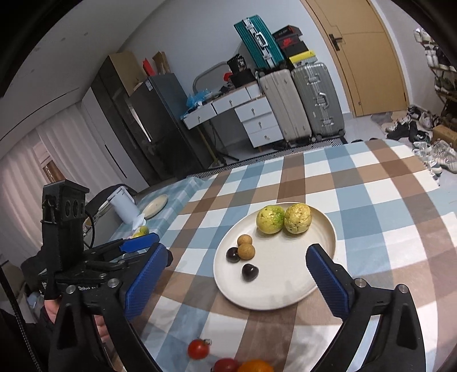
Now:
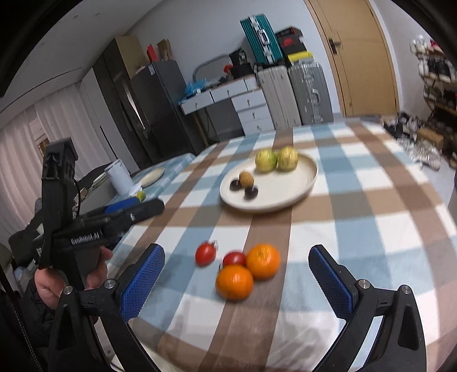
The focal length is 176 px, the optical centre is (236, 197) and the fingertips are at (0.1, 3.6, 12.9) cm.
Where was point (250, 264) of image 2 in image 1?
out of view
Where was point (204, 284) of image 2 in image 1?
out of view
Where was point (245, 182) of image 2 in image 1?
[244, 254]
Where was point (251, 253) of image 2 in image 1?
out of view
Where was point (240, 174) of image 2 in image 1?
[238, 241]
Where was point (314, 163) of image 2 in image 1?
[330, 222]
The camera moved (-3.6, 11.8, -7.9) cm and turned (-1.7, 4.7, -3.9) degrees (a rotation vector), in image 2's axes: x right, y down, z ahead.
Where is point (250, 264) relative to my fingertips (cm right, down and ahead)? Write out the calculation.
In image 1: out of view, so can't triangulate
Depth by eye ≈ 19.1 cm
Right of the camera ≈ 1.7 cm
Down from the camera ≈ 7.6 cm
Offset = (right, down, depth) − fingertips = (1.7, 7.6, 19.1) − (0.1, 3.6, 12.9) = (1.6, 4.0, 6.2) cm
Between the fingers? no
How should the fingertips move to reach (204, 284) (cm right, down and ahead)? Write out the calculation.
In image 1: out of view, so can't triangulate
Depth by eye ≈ 22.2 cm
Right of the camera ≈ -4.4 cm
Down from the camera ≈ 12.1 cm
Offset = (right, down, depth) − fingertips = (-4.4, 12.1, 22.2) − (0.1, 3.6, 12.9) = (-4.5, 8.5, 9.3) cm
Between the fingers? no
